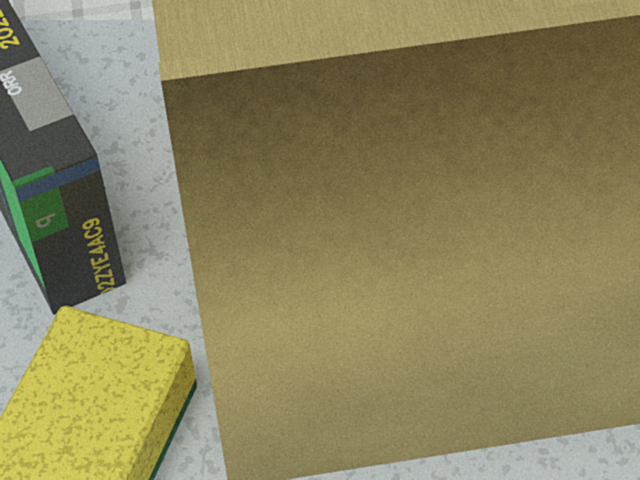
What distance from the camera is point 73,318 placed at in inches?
24.91

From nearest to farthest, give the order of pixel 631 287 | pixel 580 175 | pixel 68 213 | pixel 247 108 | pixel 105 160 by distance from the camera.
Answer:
pixel 247 108, pixel 580 175, pixel 631 287, pixel 68 213, pixel 105 160

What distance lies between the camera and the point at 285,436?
0.595 meters

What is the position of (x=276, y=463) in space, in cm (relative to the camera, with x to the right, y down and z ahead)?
(-1.8, 9.2, 61.0)

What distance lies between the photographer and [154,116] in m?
0.750

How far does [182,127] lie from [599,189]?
0.147 metres

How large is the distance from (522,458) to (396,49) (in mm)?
251

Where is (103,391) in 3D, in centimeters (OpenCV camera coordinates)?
(-8.9, 6.2, 61.0)

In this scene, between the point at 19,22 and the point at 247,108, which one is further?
the point at 19,22

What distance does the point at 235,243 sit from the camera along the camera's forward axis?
19.35 inches

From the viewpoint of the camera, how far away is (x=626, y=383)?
60.5cm

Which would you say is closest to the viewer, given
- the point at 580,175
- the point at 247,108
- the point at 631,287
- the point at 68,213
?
the point at 247,108

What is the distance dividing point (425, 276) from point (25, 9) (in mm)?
367

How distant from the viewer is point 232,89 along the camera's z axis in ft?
1.424

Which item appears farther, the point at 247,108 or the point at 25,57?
the point at 25,57

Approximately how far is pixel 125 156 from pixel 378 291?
0.807 feet

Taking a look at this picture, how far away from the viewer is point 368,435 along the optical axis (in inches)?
23.80

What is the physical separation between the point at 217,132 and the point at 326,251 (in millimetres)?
74

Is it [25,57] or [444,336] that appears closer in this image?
[444,336]

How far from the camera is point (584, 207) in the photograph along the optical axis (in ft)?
1.662

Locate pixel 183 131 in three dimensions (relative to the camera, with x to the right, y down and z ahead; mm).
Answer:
(-41, -32, 445)

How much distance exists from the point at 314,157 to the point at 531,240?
0.095 meters

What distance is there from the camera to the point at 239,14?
0.443 meters
